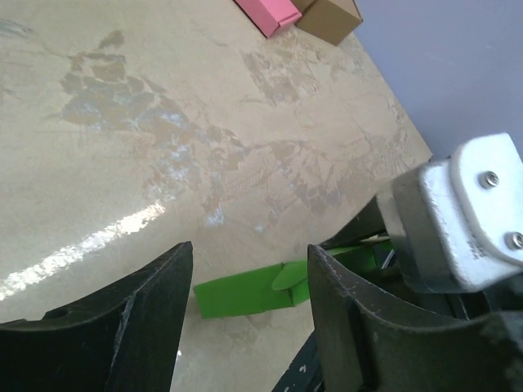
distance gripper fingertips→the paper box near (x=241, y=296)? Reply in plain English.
The Euclidean distance from the gripper fingertips to the paper box near (x=241, y=296) is 2.2 in.
